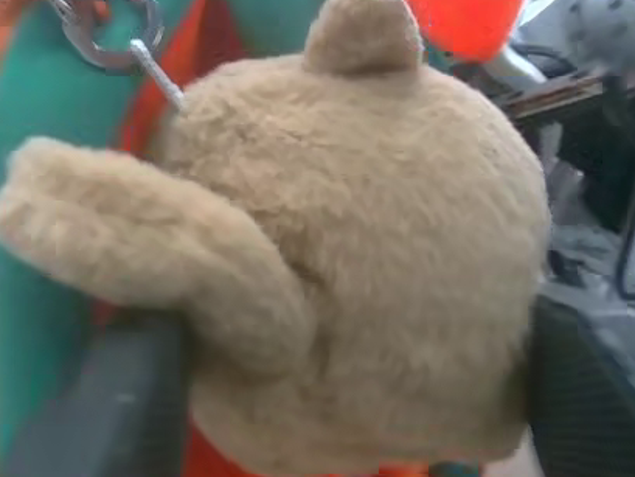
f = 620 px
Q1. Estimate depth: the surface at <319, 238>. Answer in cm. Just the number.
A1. 8.4

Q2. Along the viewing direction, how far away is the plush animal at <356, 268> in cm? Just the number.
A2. 8.3

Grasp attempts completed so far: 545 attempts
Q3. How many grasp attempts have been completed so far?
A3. 545 attempts

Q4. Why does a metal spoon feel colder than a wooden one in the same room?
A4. Metal conducts heat away from your hand faster than wood does.

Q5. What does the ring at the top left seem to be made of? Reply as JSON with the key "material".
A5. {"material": "metal"}

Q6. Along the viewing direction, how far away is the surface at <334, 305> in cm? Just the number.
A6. 8.3

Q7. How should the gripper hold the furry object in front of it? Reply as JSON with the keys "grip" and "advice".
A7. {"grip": "gentle but firm", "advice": "Squeeze the soft body from both sides and avoid pulling on the parts that stick out."}

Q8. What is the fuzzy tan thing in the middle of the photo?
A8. It looks like a plush toy with soft, short fur.

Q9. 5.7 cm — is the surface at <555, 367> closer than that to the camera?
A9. no

